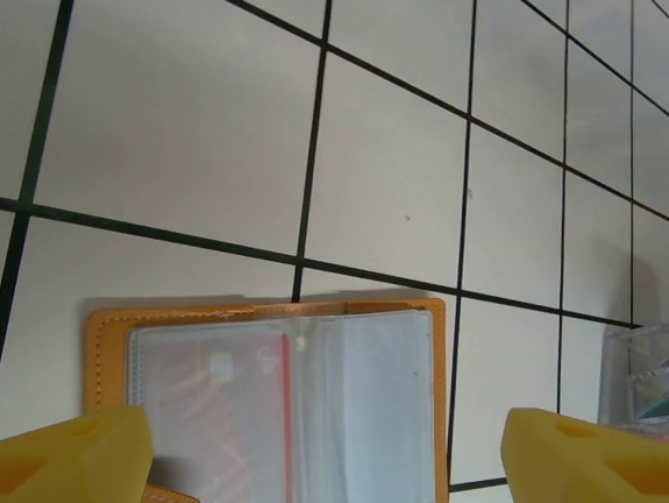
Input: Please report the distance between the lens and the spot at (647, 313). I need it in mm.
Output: Roughly 375 mm from the viewpoint.
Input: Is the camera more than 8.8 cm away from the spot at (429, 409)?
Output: Yes.
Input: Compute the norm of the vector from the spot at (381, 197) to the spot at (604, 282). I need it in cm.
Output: I get 21.5 cm.
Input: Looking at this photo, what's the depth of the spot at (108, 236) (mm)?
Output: 151 mm or so.
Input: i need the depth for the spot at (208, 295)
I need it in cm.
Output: 16.9 cm, roughly.
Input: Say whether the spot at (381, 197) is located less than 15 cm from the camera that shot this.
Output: No.
